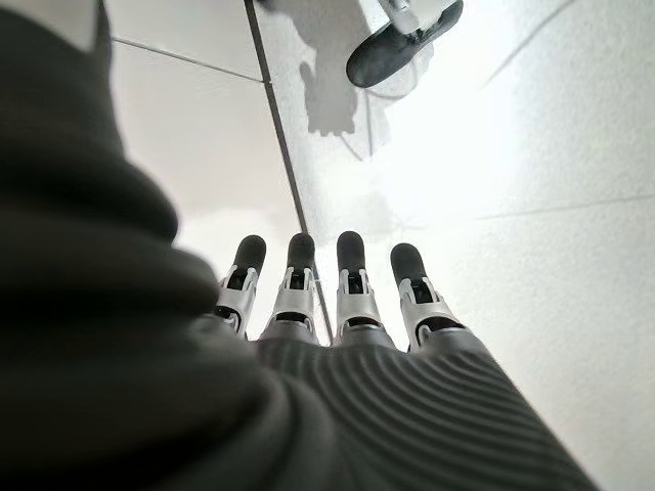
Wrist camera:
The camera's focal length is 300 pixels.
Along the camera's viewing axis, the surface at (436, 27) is 0.462 m out.
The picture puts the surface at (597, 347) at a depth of 0.567 m.
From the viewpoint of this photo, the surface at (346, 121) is 0.567 m away.
